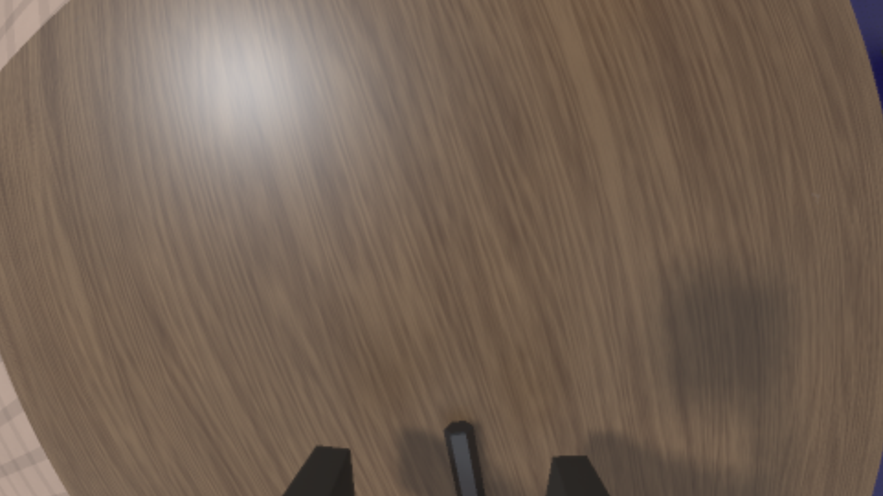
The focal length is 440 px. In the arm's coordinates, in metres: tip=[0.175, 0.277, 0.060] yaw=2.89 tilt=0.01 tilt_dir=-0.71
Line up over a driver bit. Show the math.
Driver bit: at (470, 489)
Going straight down, the gripper lands at: (452, 447)
Gap right in the image ~ 0.006 m
Gap up in the image ~ -0.016 m
Image right, in the arm's axes = (cos(yaw), sin(yaw)) = (cos(2.89), sin(2.89)) = (-0.969, 0.249)
Image up, in the arm's axes = (-sin(yaw), cos(yaw)) = (-0.249, -0.969)
Move = gap right * image right + gap up * image up = 0.006 * (-0.969, 0.249) + (-0.016) * (-0.249, -0.969) = (-0.002, 0.017) m
Goal = tip + move = (0.175, 0.277) + (-0.002, 0.017) = (0.173, 0.294) m
Distance to move = sqrt((-0.002)**2 + 0.017**2) = 0.017 m
Lined up before moving (within 0.02 m)? 0.017 < 0.02, so yes
